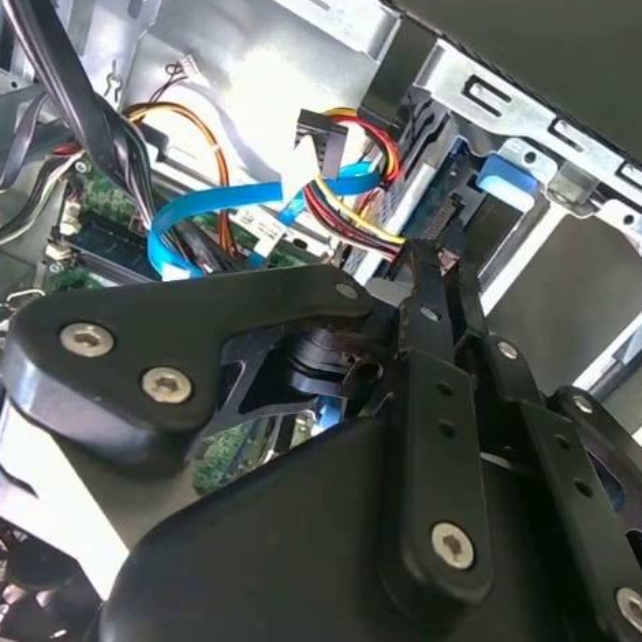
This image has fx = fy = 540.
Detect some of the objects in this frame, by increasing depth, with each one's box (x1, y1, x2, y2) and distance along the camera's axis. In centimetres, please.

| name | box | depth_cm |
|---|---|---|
| blue flat cable | [148, 163, 381, 277] | 21.3 |
| blue flat cable | [279, 198, 306, 225] | 27.1 |
| green circuit board | [82, 171, 138, 228] | 30.9 |
| green circuit board | [48, 266, 105, 292] | 33.7 |
| green circuit board | [193, 423, 250, 493] | 42.0 |

